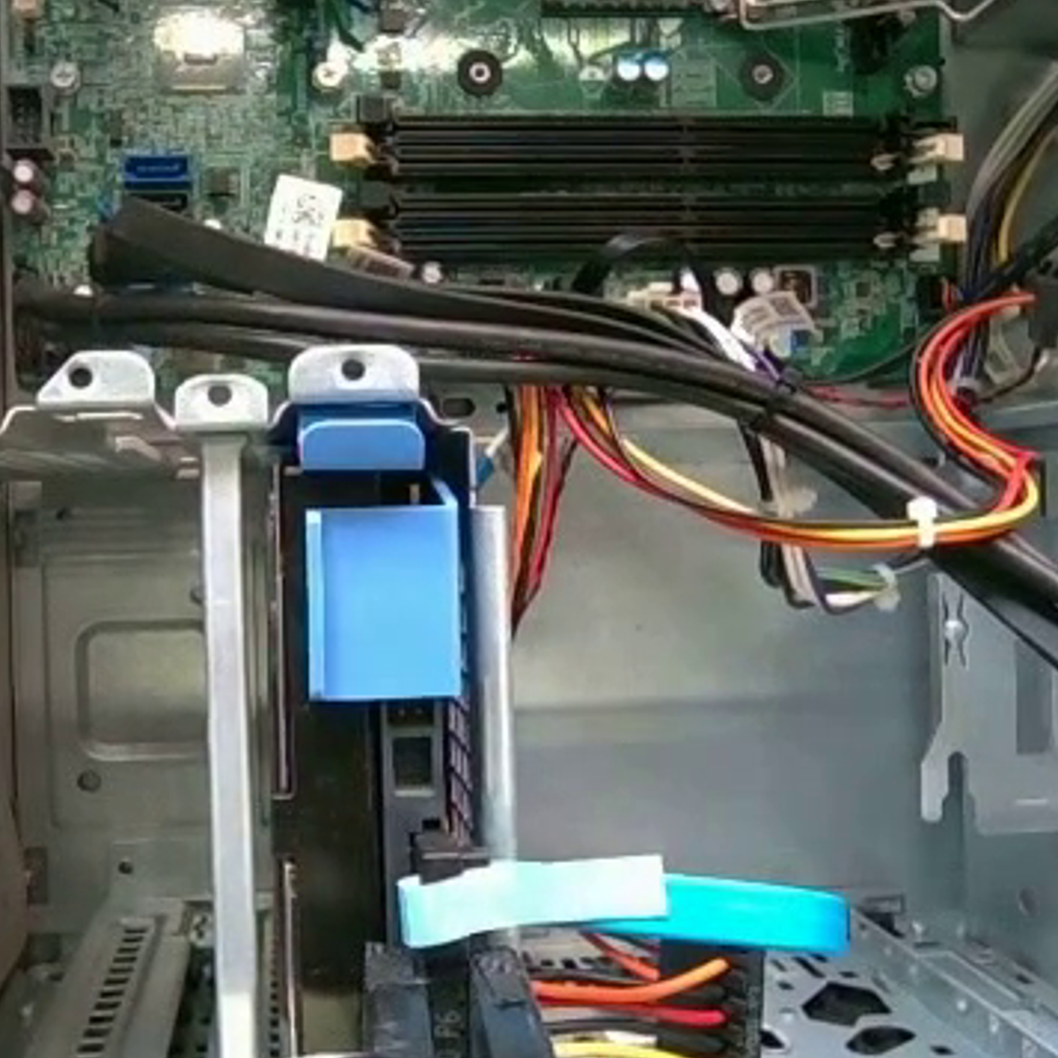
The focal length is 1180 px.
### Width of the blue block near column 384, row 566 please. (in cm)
2.1 cm.

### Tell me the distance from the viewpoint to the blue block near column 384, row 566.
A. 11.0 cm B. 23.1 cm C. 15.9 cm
C

